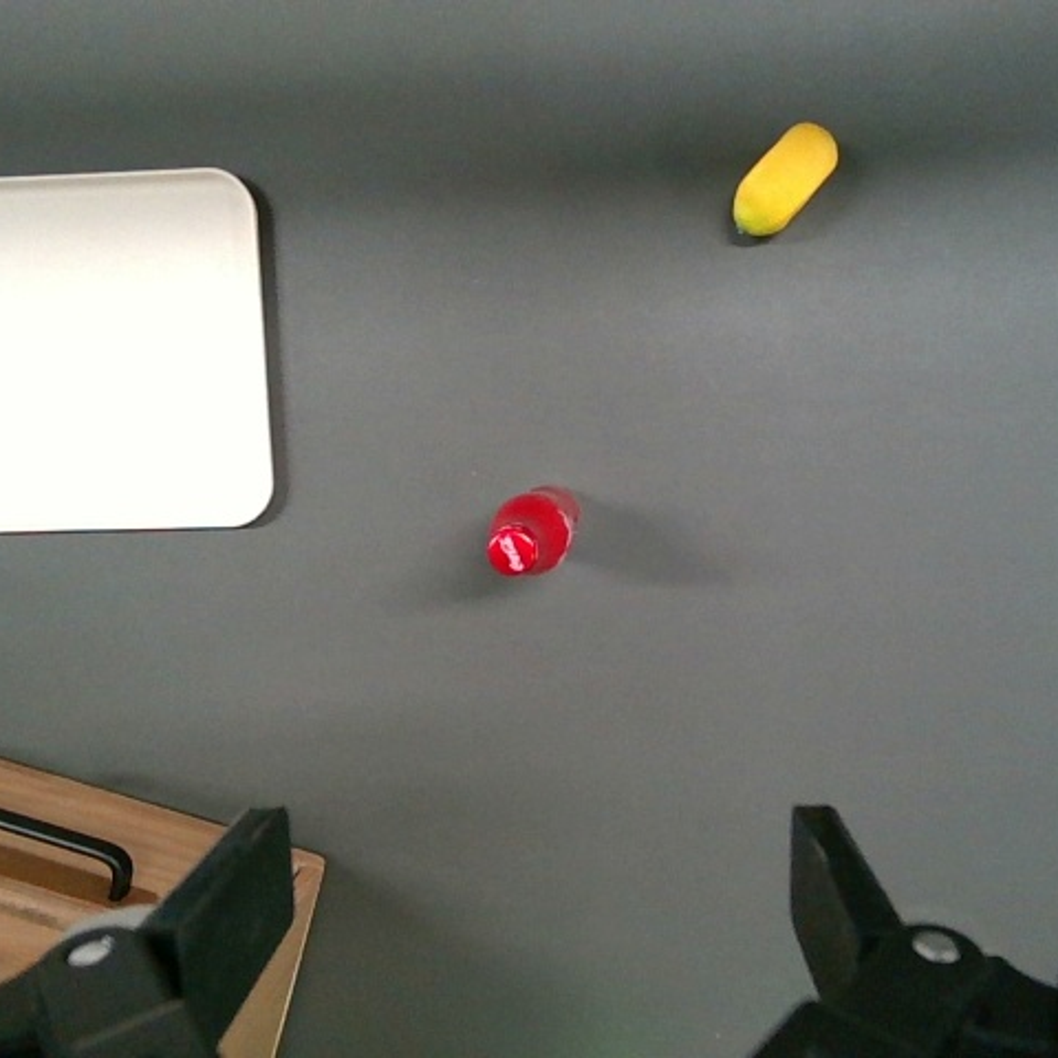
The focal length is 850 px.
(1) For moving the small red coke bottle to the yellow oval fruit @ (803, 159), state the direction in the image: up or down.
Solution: Up.
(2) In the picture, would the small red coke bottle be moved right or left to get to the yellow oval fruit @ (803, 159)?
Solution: Right.
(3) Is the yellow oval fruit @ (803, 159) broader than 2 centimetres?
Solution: Yes.
